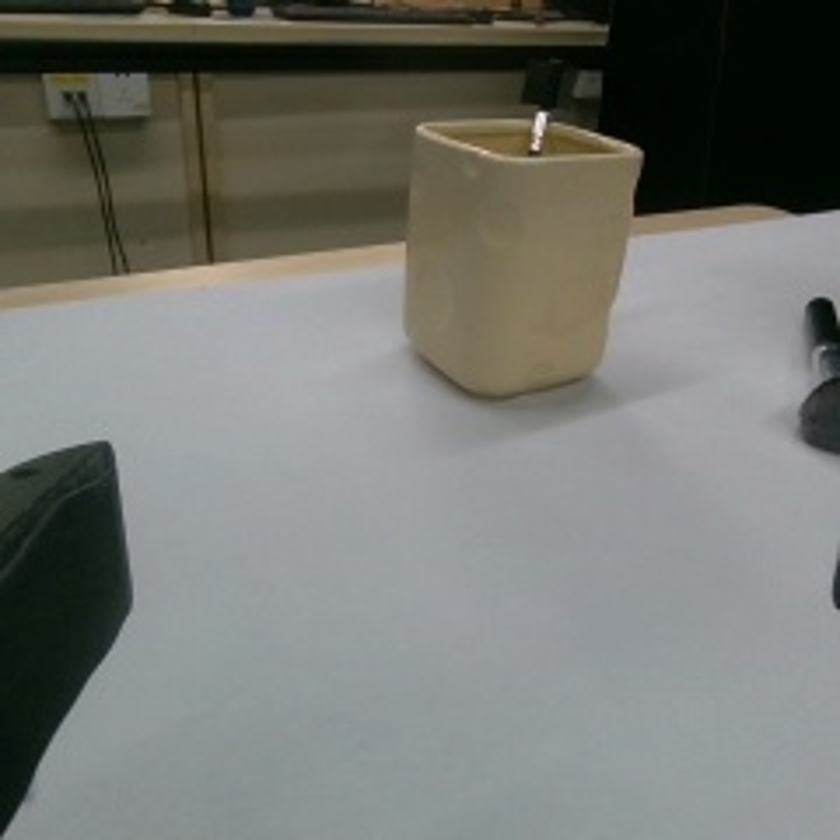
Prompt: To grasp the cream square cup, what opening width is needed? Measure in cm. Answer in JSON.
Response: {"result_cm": 9.6}

